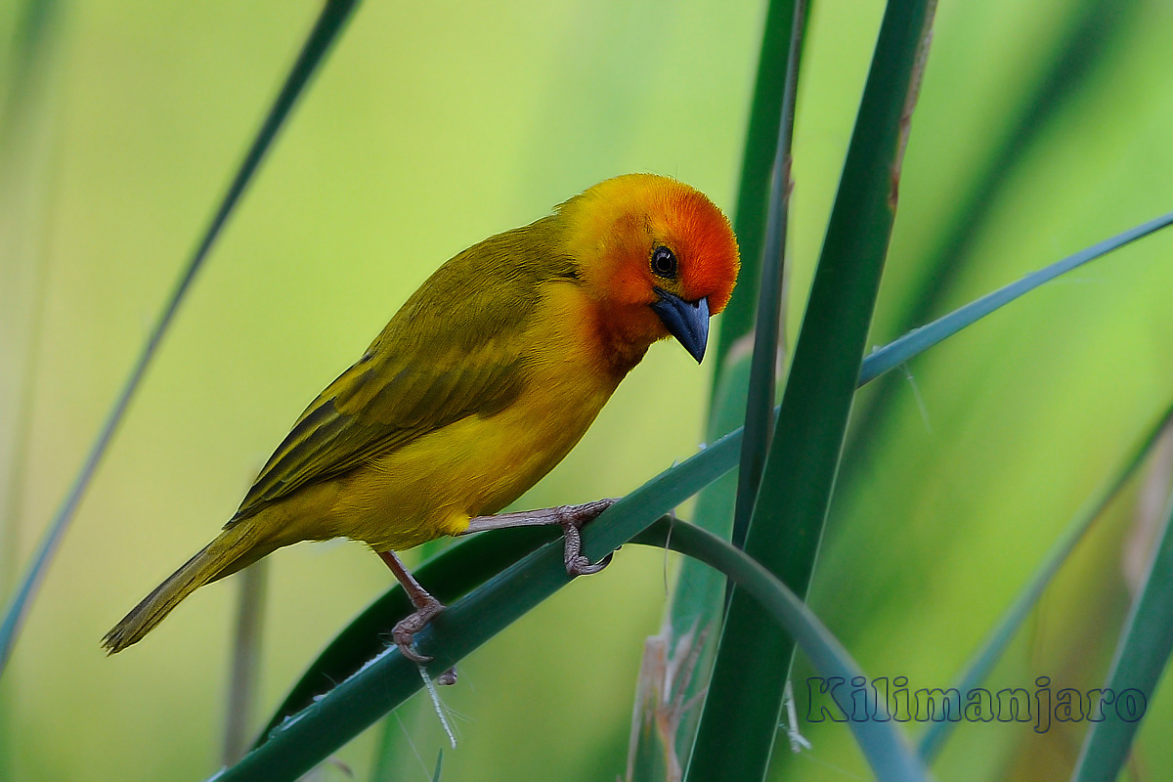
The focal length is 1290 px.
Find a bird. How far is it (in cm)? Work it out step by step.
Location: (482, 389)
Edge pixels: (111, 652), (716, 206)
Apparent span = sqrt((716 - 111)**2 + (652 - 206)**2) = 752 px
Actual span ~ 13.5 cm
Distance = focal length * actual span / apparent span = 1290 * 13.5 / 752 = 23.2 cm
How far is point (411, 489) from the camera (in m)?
0.228
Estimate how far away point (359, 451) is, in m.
0.234
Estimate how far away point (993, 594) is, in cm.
30.6
